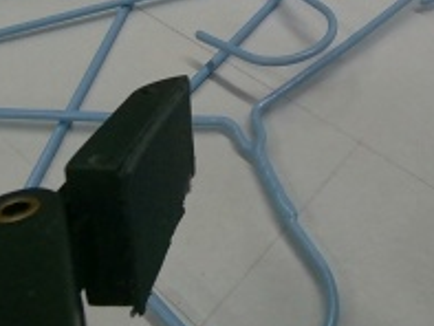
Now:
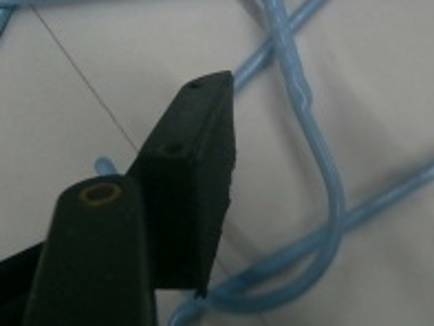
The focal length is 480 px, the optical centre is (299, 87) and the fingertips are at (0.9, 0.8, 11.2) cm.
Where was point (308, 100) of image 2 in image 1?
[306, 12]
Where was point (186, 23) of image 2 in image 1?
out of view
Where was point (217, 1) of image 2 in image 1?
out of view
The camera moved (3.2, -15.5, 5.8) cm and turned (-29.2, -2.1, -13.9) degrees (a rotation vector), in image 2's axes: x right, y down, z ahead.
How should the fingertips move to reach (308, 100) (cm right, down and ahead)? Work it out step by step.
In image 1: (306, 12)
Lens distortion: small
With the camera's turn undone = (306, 12) rotated by (29.2, 2.1, 13.9) degrees = (385, -279)
Parallax in y = -279 - 100 = -379 px
Pixels from centre = -279 - 87 = -366 px
Depth = (focal length * move down - pixels from centre * move ahead) / parallax = (480 * (-15.5) - (-366) * 5.8) / (-379) = (-7440 - (-2122.8)) / (-379) = -5317.2 / (-379) = 14.0 cm
Right of the camera = (x - centre x) * depth / focal length = (308 - 299) * 14.0 / 480 = 0.3 cm
Down from the camera = (y - centre y) * depth / focal length = (100 - 87) * 14.0 / 480 = 0.4 cm
From the fingertips = (right, down, depth) - fingertips = (0.3, 0.4, 14.0) - (0.9, 0.8, 11.2) = (-0.6, -0.4, 2.8) cm
If I closed now, would that point be between the fingertips? no
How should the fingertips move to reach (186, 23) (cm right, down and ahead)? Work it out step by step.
In image 1: out of view, so can't triangulate
Estimated depth ≈ 14.6 cm
Right of the camera = (x - centre x) * depth / focal length = (186 - 299) * 14.6 / 480 = -3.4 cm
Down from the camera = (y - centre y) * depth / focal length = (23 - 87) * 14.6 / 480 = -1.9 cm
From the fingertips = (right, down, depth) - fingertips = (-3.4, -1.9, 14.6) - (0.9, 0.8, 11.2) = (-4.3, -2.7, 3.4) cm
If I closed now, would that point be between the fingertips? no
